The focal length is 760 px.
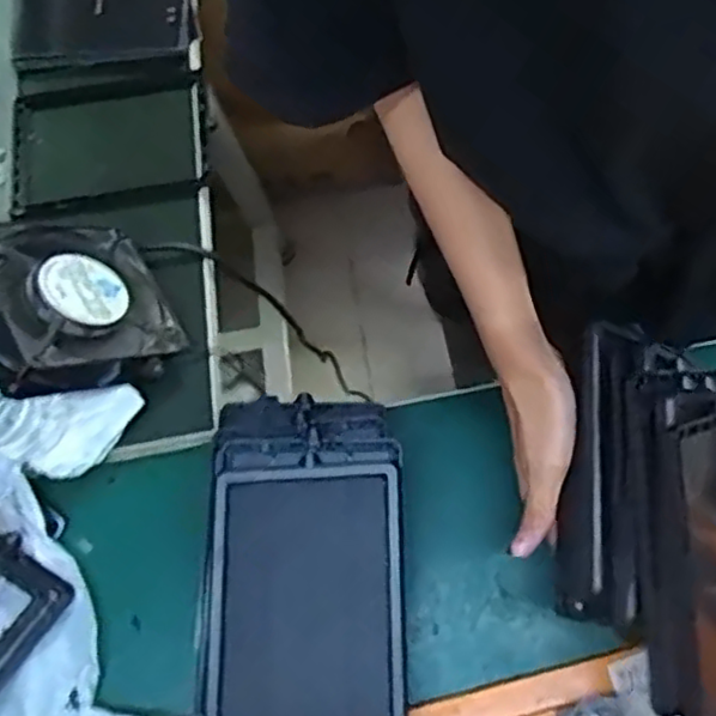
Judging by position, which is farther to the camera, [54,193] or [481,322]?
[54,193]

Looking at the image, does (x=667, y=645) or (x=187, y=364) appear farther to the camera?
(x=187, y=364)

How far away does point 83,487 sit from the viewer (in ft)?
2.004

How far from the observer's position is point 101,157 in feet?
2.229

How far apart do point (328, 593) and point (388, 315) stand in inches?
39.04

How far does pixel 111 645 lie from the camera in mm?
568

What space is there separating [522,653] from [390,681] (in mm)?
99

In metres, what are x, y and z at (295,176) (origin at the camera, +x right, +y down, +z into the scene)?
(-0.109, -0.329, 1.368)

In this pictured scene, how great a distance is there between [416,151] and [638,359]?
0.181 metres

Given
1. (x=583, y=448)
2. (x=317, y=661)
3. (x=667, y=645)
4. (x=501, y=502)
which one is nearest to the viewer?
(x=667, y=645)

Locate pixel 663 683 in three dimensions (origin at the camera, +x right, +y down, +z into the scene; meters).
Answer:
(0.159, 0.167, 0.390)

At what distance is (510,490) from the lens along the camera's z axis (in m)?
0.568

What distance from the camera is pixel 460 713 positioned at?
1.663 ft

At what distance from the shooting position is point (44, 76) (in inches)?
28.12

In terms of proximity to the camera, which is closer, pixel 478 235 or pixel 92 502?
pixel 478 235

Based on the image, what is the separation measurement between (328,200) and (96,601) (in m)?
1.021

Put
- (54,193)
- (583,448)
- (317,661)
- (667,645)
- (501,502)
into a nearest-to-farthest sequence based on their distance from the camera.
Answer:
1. (667,645)
2. (583,448)
3. (317,661)
4. (501,502)
5. (54,193)

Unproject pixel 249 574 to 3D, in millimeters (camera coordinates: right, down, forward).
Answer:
(-64, 133, 506)

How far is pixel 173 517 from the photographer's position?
1.985 ft

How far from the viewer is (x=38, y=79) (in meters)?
0.714

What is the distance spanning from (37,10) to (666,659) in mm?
731

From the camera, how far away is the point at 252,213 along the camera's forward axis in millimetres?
1305

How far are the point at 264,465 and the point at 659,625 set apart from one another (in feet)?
0.853
